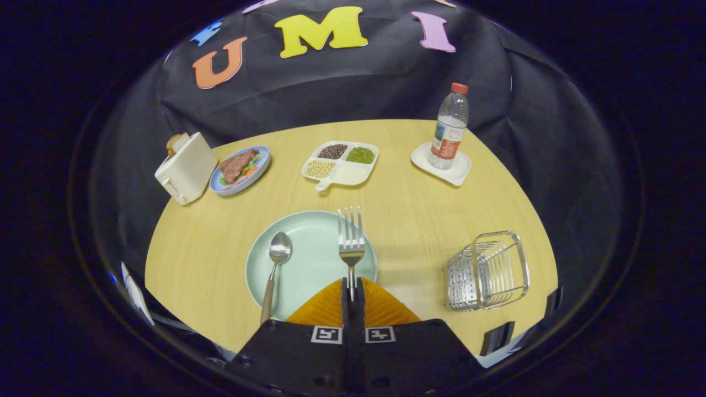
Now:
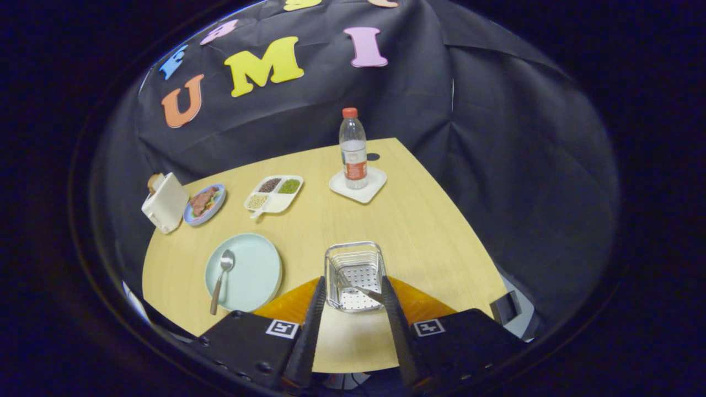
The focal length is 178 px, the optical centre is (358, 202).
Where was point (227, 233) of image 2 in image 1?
[276, 207]
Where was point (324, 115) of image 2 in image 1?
[387, 87]
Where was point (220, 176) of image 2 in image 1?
[259, 138]
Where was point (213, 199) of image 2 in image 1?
[253, 164]
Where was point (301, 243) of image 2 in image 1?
[392, 227]
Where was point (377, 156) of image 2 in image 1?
hidden
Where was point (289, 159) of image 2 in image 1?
[348, 127]
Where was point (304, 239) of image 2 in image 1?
[394, 222]
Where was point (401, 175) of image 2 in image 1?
[479, 162]
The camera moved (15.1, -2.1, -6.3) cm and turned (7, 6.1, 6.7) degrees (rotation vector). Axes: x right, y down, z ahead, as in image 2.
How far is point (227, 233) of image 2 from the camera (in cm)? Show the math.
Same point in image 1: (276, 207)
Lens distortion: too large to triangulate
Depth ≈ 37.7 cm
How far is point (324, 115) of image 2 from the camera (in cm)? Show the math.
Same point in image 1: (387, 87)
Lens distortion: too large to triangulate
Depth ≈ 72.8 cm
